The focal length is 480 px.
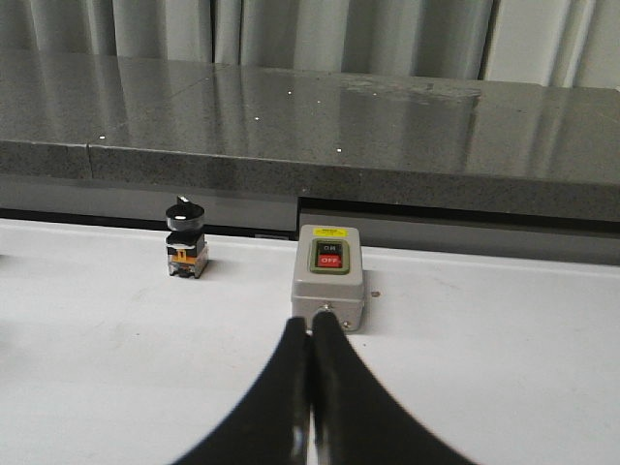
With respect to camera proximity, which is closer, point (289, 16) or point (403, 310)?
point (403, 310)

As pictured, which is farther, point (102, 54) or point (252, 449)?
point (102, 54)

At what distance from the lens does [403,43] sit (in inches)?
41.66

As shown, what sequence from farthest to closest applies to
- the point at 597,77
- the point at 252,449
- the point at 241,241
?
the point at 597,77
the point at 241,241
the point at 252,449

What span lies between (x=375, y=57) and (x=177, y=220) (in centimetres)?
81.9

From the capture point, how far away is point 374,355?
374mm

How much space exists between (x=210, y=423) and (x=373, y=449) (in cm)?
27.7

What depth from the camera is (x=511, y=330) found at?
1.344 ft

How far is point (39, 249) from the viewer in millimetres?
492

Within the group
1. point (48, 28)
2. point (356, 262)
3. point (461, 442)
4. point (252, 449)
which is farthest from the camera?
point (48, 28)

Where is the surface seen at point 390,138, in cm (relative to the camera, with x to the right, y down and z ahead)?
(10.3, -10.2, 58.8)

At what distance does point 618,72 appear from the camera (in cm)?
98.0

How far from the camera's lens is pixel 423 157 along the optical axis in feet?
1.709

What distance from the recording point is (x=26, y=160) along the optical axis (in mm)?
511

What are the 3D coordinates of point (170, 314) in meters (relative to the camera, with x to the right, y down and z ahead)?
(-0.116, 0.079, 0.407)

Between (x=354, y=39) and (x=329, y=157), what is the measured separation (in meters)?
0.661

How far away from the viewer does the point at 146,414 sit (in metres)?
0.314

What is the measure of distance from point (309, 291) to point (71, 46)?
1.029 metres

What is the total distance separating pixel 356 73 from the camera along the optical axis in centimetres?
111.8

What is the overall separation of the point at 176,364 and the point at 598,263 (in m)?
0.446

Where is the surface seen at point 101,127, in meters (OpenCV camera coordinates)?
(-0.242, -0.110, 0.564)

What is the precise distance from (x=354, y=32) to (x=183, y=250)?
792mm

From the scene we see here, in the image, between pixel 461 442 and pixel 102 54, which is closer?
pixel 461 442
